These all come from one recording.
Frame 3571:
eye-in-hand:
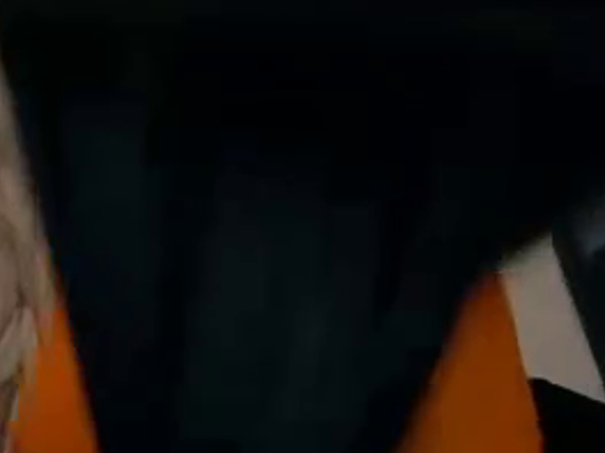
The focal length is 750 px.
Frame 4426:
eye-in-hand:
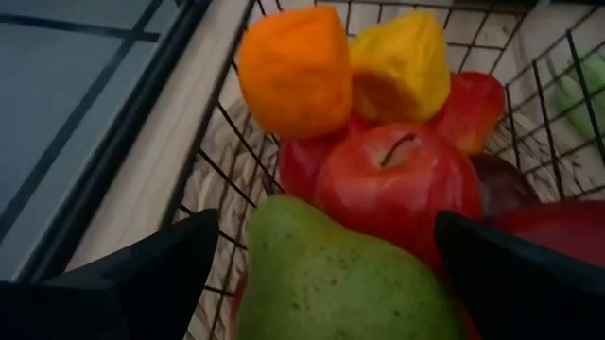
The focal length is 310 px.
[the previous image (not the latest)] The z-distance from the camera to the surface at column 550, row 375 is 16.4 in.
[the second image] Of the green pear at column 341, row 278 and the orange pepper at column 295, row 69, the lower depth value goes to the green pear.
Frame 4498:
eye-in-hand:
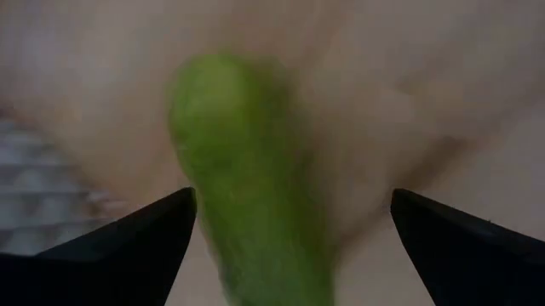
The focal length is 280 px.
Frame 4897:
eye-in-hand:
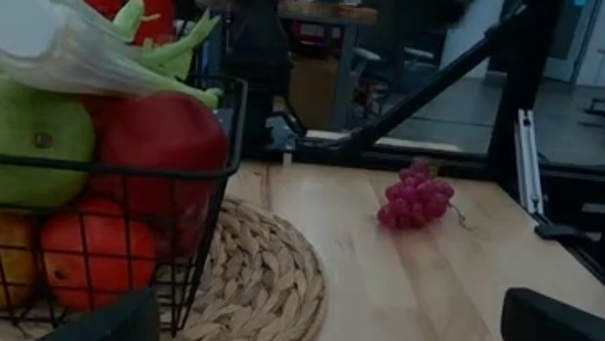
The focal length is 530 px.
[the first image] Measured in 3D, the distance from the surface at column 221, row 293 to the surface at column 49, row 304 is 11.2 in.
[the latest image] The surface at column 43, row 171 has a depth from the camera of 11.3 in.
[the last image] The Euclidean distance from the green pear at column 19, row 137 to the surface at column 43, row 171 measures 0.8 in.
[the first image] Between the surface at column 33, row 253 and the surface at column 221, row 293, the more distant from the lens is the surface at column 33, row 253.
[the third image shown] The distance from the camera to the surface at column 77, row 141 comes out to 5.3 in.
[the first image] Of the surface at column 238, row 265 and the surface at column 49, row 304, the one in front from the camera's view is the surface at column 238, row 265.
